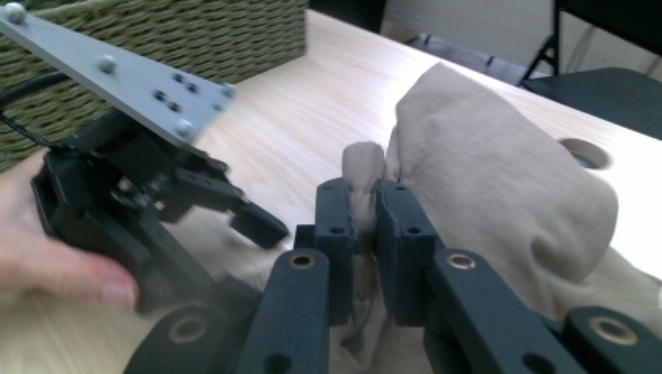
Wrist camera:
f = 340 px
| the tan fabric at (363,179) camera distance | 11.9 cm |
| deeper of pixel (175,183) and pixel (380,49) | pixel (380,49) |
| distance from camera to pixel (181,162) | 21.3 cm |
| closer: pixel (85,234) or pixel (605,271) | pixel (85,234) |
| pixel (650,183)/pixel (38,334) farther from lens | pixel (650,183) |
